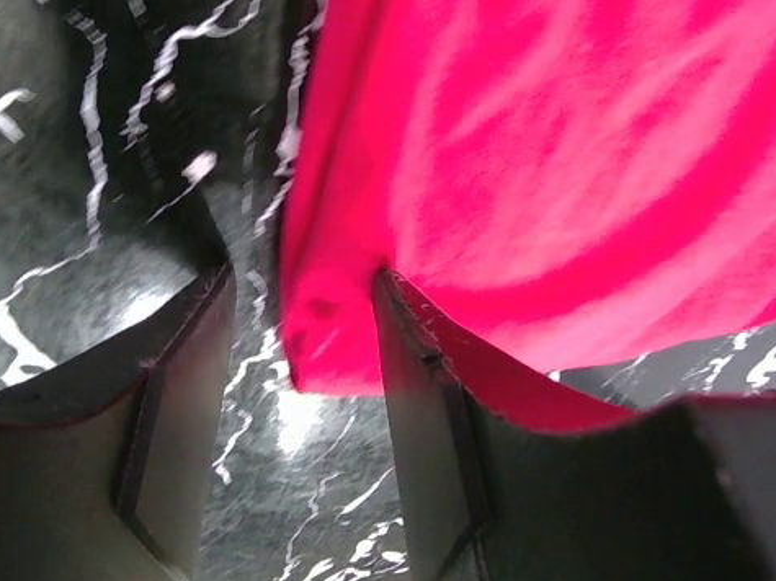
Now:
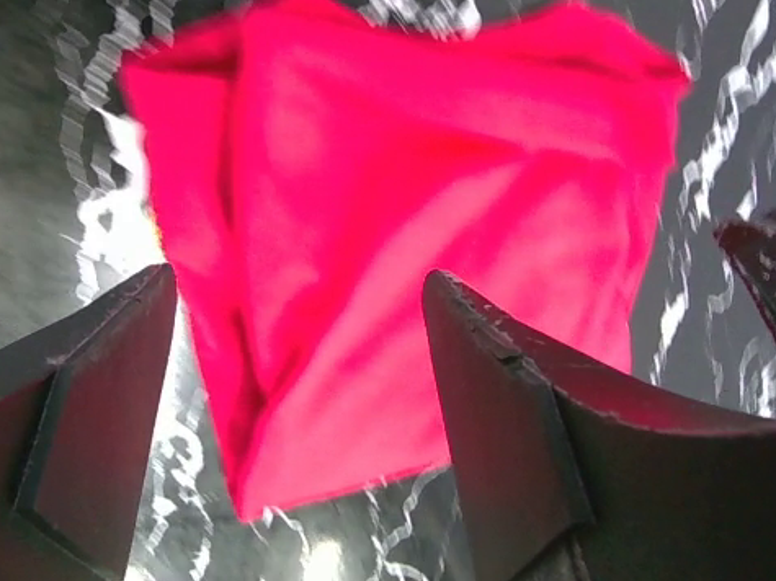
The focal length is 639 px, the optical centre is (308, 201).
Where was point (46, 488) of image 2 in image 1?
on the gripper
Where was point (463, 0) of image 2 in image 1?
out of view
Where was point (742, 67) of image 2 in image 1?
out of view
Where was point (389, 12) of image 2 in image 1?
out of view
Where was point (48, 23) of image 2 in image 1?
out of view
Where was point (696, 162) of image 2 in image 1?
out of view
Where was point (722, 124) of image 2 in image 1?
out of view
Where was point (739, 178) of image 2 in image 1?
out of view
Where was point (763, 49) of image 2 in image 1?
out of view
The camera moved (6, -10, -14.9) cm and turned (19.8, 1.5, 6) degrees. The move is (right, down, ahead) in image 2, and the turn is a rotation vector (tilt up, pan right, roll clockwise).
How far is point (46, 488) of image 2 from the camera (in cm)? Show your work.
In image 1: it moves with the camera, so can't triangulate
Estimated depth ≈ 7.7 cm
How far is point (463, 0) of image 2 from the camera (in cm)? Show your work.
In image 1: out of view, so can't triangulate
Estimated depth ≈ 27.8 cm
